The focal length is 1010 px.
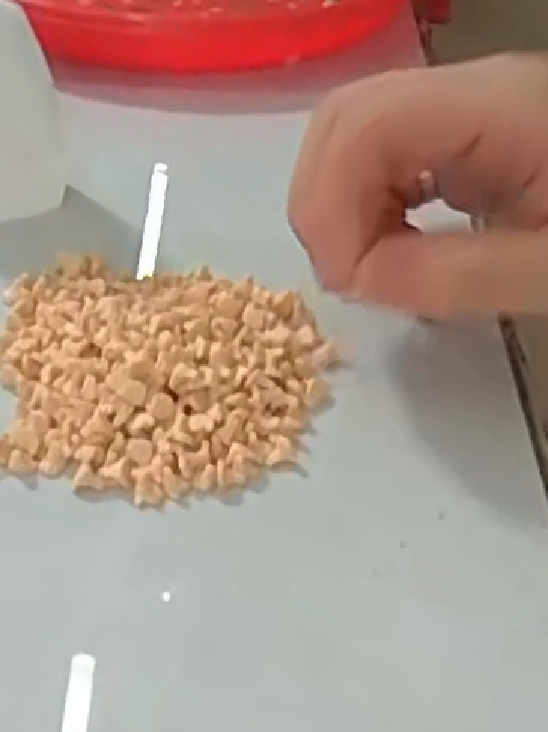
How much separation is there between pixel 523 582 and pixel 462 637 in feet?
0.066

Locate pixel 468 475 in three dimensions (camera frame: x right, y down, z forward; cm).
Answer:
(4.7, 2.6, 24.3)

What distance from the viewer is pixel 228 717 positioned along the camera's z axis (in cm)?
19.8

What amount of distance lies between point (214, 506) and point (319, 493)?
2.5cm

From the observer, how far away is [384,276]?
23.0 cm

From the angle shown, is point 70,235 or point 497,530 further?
point 70,235

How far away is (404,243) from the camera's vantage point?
0.226m

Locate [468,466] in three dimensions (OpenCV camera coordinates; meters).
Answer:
(0.047, 0.024, 0.244)

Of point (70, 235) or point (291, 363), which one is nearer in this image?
point (291, 363)

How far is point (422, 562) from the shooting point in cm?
22.6

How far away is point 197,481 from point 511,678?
0.081 m

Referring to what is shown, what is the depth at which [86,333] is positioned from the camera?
255 mm

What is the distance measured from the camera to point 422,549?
0.748 feet

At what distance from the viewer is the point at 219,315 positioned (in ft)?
0.866

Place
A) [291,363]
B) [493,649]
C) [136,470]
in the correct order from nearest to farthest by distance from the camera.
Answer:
[493,649], [136,470], [291,363]

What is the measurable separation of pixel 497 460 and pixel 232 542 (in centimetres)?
6.9

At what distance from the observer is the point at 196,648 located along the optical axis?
0.208 metres

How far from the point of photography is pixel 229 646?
0.687ft

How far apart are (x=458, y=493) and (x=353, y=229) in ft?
0.220

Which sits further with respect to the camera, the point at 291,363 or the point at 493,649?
the point at 291,363

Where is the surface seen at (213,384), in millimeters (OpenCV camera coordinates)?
(-15, 5, 247)

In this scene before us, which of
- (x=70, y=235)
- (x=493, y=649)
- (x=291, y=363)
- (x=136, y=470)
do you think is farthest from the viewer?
(x=70, y=235)

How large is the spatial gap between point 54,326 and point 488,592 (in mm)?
128
